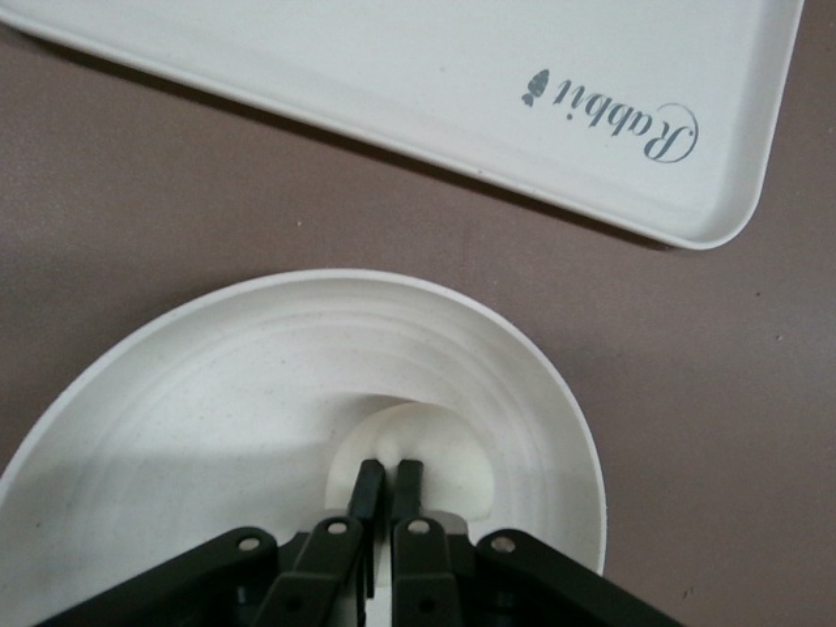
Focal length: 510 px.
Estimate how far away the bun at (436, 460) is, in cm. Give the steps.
True span ≈ 5.3 cm
Edge pixels: (335, 452), (492, 465)
Span in pixels = √((492 − 335)² + (465 − 452)²) = 158 px
Distance = focal length × true span / span in pixels = 510 × 5.3 / 158 = 17.1 cm
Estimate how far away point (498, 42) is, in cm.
18.4
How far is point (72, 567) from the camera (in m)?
0.15
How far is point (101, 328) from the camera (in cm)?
15.5
